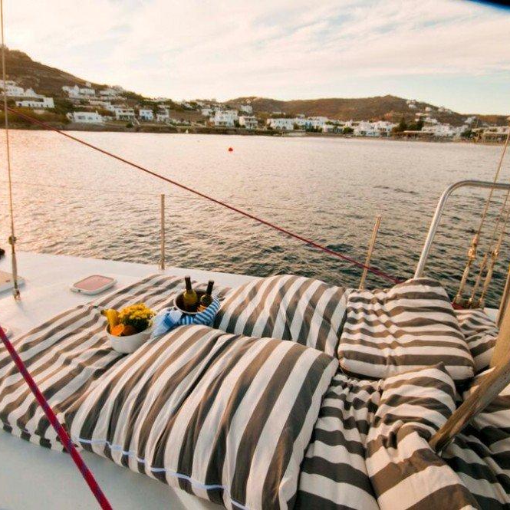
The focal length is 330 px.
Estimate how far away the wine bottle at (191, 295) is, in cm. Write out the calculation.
Edge pixels: (189, 276), (189, 309)
True span ≈ 21.8 cm
Span in pixels = 309 - 276 = 33 px
Distance = focal length * true span / span in pixels = 330 * 21.8 / 33 = 218.0 cm
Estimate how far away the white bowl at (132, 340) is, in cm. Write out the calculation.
Edge pixels: (108, 340), (151, 333)
True span ≈ 25.4 cm
Span in pixels = sqrt((151 - 108)^2 + (340 - 333)^2) = 44 px
Distance = focal length * true span / span in pixels = 330 * 25.4 / 44 = 190.5 cm
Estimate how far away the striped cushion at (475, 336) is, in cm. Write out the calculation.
Edge pixels: (459, 309), (480, 373)
True span ≈ 39.3 cm
Span in pixels = sqrt((480 - 459)^2 + (373 - 309)^2) = 67 px
Distance = focal length * true span / span in pixels = 330 * 39.3 / 67 = 193.6 cm
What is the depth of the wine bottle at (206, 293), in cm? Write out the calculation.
Edge pixels: (211, 280), (205, 307)
True span ≈ 18.5 cm
Span in pixels = sqrt((211 - 205)^2 + (307 - 280)^2) = 28 px
Distance = focal length * true span / span in pixels = 330 * 18.5 / 28 = 218.0 cm
